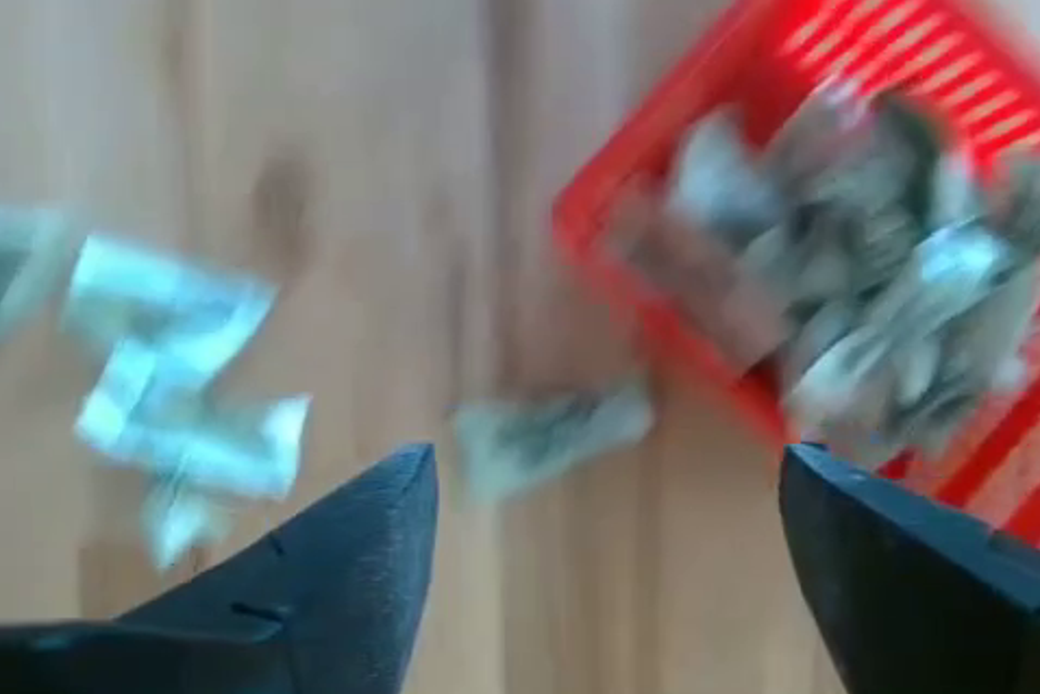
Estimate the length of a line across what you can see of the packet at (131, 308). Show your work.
Actual span ~ 5.5 cm
Opposite edges: (70, 291), (246, 340)
Apparent span = sqrt((246 - 70)**2 + (340 - 291)**2) = 183 px
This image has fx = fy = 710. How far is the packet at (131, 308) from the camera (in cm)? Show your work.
Distance from the camera = focal length * actual span / apparent span = 710 * 5.5 / 183 = 21.3 cm
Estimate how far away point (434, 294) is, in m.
0.222
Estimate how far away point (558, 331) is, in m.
0.225
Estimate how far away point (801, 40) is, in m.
0.214
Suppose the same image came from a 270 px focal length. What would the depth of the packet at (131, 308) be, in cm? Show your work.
Distance from the camera = focal length * actual span / apparent span = 270 * 5.5 / 183 = 8.1 cm
